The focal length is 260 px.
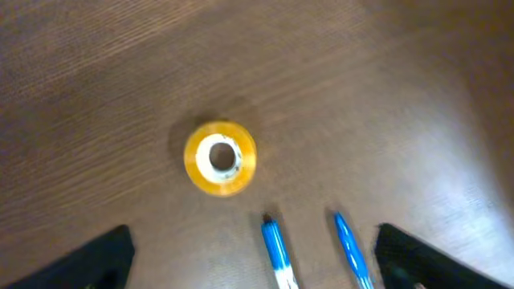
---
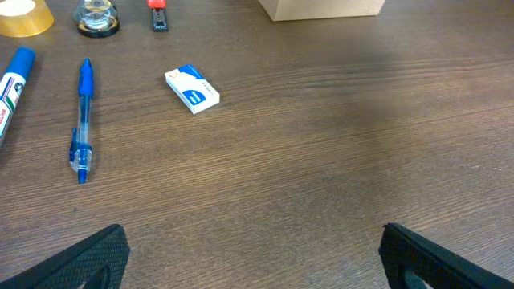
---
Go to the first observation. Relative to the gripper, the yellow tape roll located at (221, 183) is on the left.
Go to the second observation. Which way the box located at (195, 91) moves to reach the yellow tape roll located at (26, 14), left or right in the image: left.
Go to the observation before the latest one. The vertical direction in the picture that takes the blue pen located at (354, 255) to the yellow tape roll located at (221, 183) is up.
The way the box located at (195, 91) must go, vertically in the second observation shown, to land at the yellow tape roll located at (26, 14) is up.
